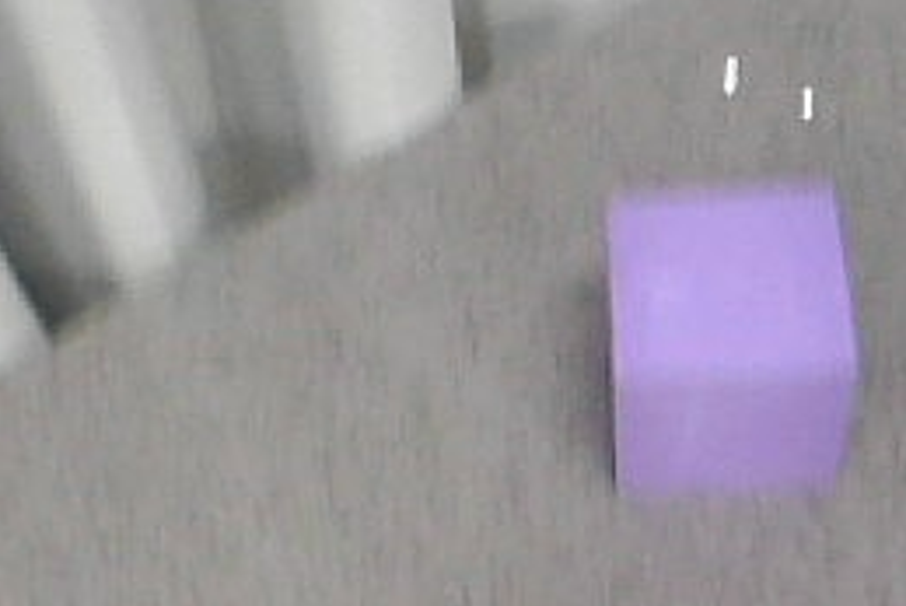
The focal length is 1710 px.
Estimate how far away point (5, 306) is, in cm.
51.3
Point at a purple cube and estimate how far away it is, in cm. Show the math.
Location: (732, 303)
Edge pixels: (728, 188), (739, 489)
Apparent size = √((739 − 728)² + (489 − 188)²) = 301 px
True size ≈ 8.0 cm
Distance = focal length × true size ÷ apparent size = 1710 × 8.0 ÷ 301 = 45.4 cm
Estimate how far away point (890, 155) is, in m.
0.525
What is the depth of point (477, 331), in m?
0.509
